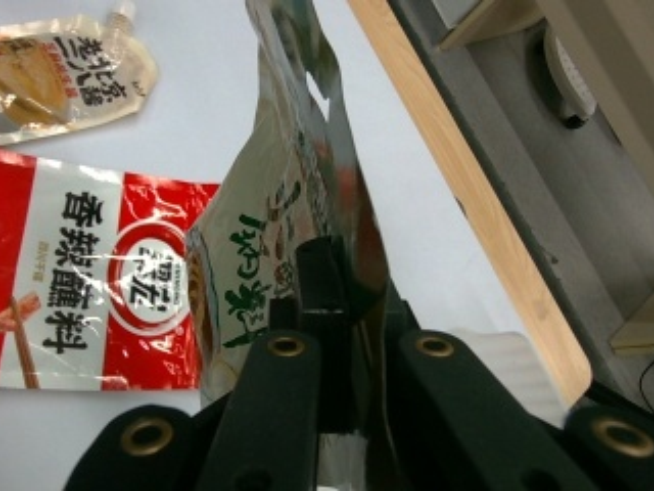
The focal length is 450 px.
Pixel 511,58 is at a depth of 173.5 cm.
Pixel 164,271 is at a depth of 31.3 cm.
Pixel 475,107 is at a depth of 155.0 cm.
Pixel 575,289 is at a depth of 150.2 cm.
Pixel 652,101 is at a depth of 118.2 cm.
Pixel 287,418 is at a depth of 5.5 cm.
